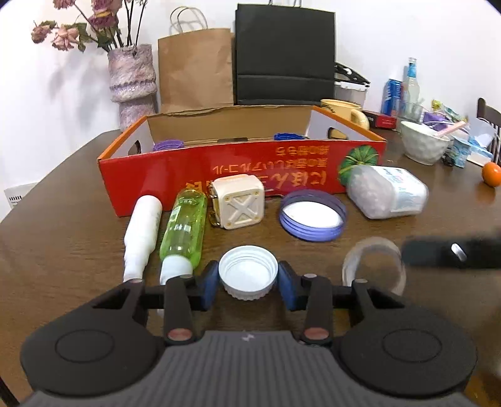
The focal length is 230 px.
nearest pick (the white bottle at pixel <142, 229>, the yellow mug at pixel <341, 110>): white bottle
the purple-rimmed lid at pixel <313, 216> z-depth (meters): 0.220
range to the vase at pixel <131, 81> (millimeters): 460
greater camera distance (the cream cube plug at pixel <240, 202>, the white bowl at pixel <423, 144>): white bowl
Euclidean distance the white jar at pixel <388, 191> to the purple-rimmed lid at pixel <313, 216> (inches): 3.3
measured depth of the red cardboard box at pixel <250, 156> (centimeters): 21.9
